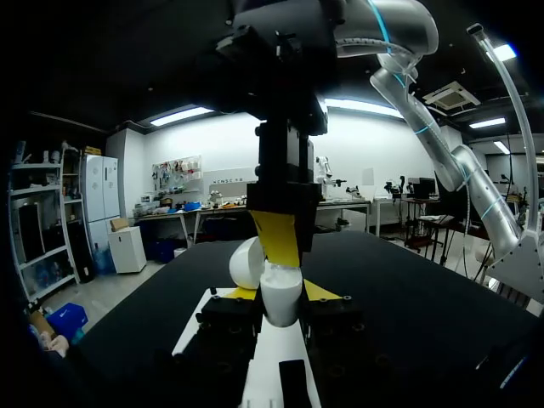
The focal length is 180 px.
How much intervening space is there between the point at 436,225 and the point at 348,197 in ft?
6.38

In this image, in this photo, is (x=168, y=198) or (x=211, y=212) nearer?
(x=211, y=212)

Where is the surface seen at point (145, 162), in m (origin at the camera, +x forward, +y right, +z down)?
(2.858, -2.946, -1.091)

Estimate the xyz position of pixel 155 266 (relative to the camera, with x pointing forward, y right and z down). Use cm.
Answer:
(207.1, -191.6, 77.7)

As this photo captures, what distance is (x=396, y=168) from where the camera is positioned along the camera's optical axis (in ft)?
10.11

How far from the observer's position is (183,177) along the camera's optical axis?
2912 millimetres

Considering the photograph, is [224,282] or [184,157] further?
[184,157]

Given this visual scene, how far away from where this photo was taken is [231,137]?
2.94 metres

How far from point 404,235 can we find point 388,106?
2459 mm

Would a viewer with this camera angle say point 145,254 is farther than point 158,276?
Yes

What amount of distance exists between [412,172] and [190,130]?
466.9 centimetres

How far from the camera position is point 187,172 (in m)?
2.91

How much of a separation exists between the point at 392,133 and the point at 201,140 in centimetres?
386.6

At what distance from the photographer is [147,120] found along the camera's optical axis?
242.9 centimetres

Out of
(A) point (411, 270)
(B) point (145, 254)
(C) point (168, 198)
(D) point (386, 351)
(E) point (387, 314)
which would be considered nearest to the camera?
(D) point (386, 351)

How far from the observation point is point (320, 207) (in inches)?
88.61

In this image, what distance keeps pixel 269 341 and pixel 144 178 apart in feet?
13.39

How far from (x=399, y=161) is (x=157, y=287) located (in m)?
4.04

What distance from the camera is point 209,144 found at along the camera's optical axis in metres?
2.92

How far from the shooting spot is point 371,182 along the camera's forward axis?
2638 mm

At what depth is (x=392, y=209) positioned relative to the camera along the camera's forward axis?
3.17 m

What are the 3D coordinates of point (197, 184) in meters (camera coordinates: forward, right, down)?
(2.953, -1.571, -0.529)

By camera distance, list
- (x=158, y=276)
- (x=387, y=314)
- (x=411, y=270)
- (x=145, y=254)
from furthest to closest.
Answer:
(x=145, y=254)
(x=158, y=276)
(x=411, y=270)
(x=387, y=314)
